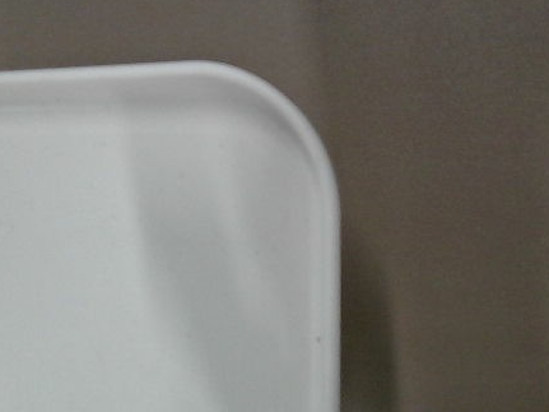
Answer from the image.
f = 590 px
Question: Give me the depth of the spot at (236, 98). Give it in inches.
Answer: 8.7 inches.

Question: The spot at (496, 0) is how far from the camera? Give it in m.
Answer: That's 0.215 metres.

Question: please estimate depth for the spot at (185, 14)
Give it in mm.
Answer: Maybe 255 millimetres.

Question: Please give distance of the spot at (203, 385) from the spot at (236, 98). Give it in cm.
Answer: That's roughly 10.5 centimetres.

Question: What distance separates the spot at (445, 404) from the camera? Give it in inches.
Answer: I'd estimate 9.7 inches.

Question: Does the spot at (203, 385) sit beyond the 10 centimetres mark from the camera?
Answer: yep

